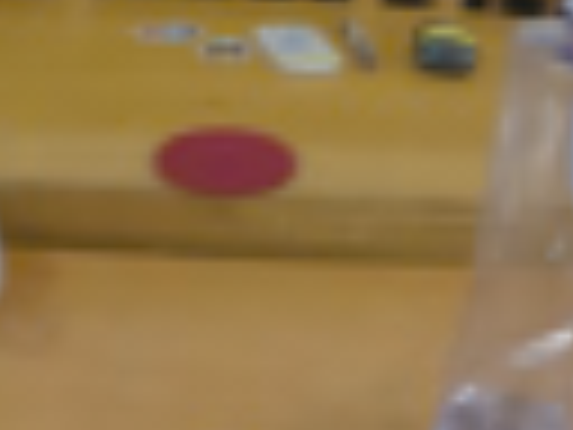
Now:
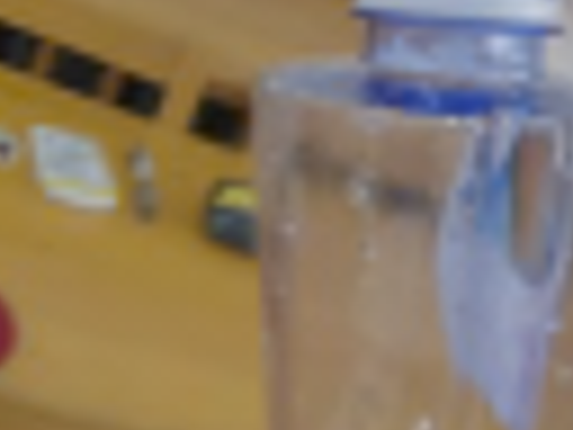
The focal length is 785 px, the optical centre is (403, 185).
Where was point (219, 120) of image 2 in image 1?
out of view
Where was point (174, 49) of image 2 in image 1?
out of view
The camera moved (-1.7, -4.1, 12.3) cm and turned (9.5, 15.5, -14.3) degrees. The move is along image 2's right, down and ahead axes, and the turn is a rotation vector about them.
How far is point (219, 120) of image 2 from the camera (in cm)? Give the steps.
Same point in image 1: out of view, so can't triangulate
Depth ≈ 77.4 cm
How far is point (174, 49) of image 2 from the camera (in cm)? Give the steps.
Same point in image 1: out of view, so can't triangulate
Depth ≈ 73.2 cm
